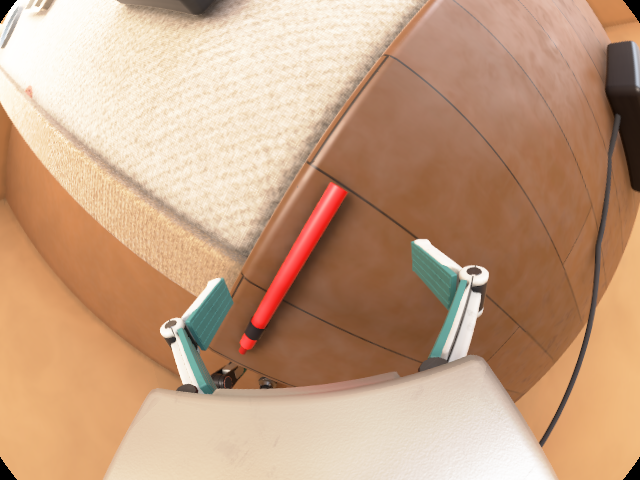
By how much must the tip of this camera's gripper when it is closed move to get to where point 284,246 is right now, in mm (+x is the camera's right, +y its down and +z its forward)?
(-34, -19, 63)

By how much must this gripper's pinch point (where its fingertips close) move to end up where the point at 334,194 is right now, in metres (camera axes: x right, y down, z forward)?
(0.014, -0.065, 0.028)

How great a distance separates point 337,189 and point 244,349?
22.4cm

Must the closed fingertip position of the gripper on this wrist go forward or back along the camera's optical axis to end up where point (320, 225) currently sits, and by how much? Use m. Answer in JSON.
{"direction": "forward", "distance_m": 0.038}

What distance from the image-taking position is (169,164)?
0.265m

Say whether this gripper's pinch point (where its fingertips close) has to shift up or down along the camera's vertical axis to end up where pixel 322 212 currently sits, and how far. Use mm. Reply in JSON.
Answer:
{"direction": "up", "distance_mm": 50}

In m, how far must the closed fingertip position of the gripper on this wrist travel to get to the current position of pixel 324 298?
0.093

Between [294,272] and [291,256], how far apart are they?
17mm

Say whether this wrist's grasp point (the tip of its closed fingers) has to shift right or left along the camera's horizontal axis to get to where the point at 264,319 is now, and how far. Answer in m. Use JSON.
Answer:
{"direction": "left", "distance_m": 0.059}

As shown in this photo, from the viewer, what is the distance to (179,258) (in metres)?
0.279

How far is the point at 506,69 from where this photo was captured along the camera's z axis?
0.533 ft

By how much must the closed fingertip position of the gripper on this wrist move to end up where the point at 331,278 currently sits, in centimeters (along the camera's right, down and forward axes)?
(1.4, 1.5, 7.6)

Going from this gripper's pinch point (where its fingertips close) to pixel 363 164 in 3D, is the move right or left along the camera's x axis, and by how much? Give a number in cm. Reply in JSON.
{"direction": "right", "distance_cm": 4.3}

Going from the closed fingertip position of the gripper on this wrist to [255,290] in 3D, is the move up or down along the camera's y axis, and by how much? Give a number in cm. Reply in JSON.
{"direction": "down", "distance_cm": 3.1}

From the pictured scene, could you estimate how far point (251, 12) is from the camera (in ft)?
0.645

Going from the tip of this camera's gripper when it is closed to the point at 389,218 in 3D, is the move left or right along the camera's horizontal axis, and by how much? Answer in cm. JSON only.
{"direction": "right", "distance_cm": 7.1}

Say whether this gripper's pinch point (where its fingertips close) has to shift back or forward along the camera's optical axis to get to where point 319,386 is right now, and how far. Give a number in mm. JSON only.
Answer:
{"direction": "back", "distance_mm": 117}

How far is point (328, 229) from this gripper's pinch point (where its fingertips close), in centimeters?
6.9

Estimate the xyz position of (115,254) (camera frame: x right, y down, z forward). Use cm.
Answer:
(-95.3, 6.8, 79.0)
